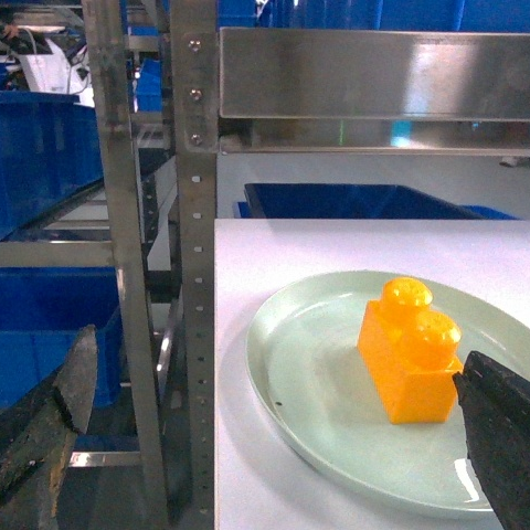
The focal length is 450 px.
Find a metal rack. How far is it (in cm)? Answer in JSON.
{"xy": [127, 243], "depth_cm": 58.1}
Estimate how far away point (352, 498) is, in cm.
20.1
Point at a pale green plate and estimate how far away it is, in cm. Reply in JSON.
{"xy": [296, 387], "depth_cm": 25.7}
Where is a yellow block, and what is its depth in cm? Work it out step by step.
Location: (410, 351)
Edge pixels: (407, 277), (411, 423)
Apparent size = sqrt((411 - 407)^2 + (423 - 277)^2) = 146 px
Physical size: about 7.8 cm
Distance = focal length * physical size / apparent size = 450 * 7.8 / 146 = 24.0 cm
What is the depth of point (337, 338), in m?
0.29
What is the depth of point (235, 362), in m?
0.27
